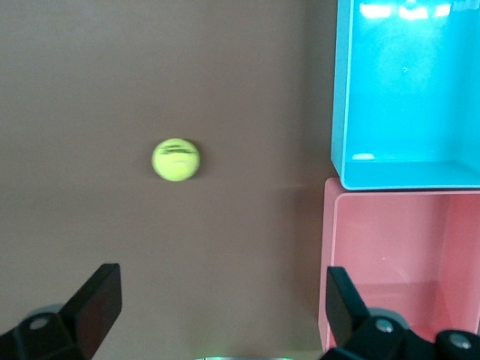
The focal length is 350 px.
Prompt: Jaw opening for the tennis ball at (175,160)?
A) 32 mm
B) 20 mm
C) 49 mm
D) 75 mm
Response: D

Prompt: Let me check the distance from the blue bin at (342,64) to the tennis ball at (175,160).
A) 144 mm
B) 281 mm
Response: B

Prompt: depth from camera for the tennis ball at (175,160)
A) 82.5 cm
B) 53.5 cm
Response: B

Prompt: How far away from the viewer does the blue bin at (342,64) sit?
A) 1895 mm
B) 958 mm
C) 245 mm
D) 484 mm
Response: D

